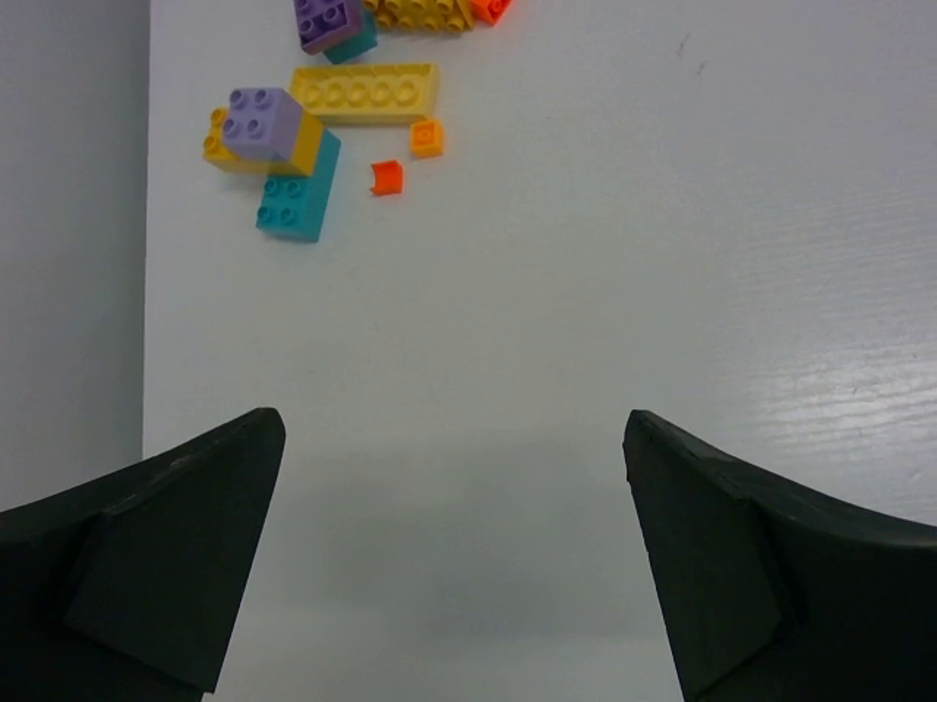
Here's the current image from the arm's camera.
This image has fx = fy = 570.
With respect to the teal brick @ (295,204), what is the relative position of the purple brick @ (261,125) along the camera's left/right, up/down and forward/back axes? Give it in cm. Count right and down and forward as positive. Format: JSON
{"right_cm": -0.6, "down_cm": -3.0, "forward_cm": -3.7}
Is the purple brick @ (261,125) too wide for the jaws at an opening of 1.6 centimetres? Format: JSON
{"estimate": true}
